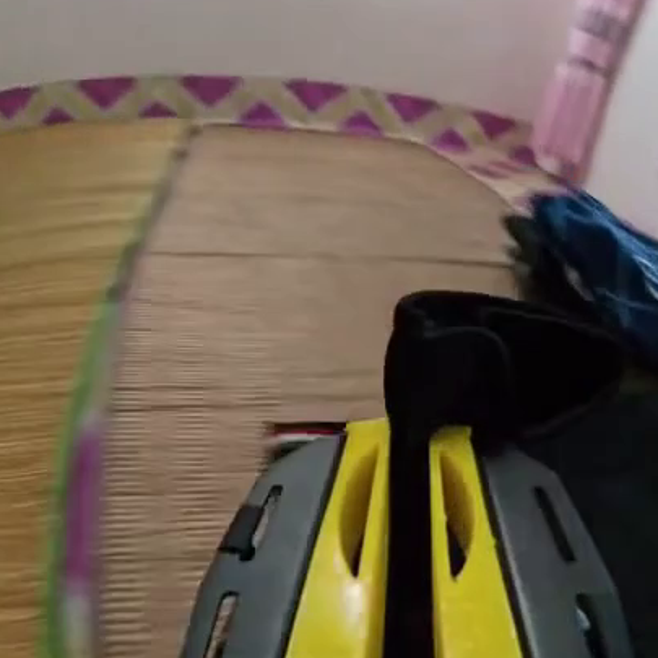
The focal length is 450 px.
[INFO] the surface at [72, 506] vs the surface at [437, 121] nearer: The surface at [72, 506]
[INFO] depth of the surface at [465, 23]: 1.63 metres
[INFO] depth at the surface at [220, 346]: 0.50 metres
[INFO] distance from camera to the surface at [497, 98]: 1.83 metres
